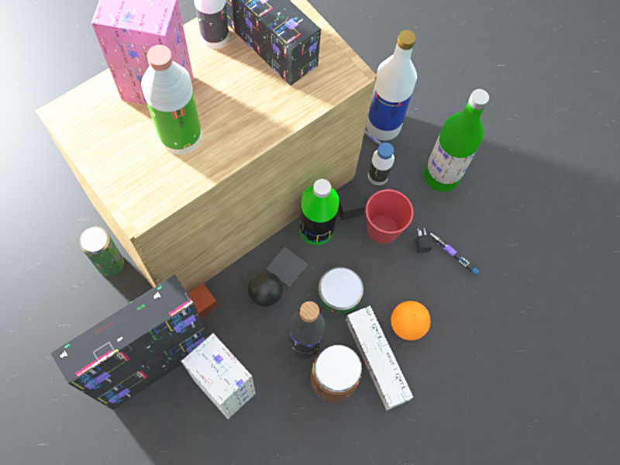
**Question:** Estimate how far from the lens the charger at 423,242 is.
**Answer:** 4.5 feet.

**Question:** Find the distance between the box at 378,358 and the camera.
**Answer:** 4.2 feet.

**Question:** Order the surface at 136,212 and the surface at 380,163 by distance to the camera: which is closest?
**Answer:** The surface at 136,212.

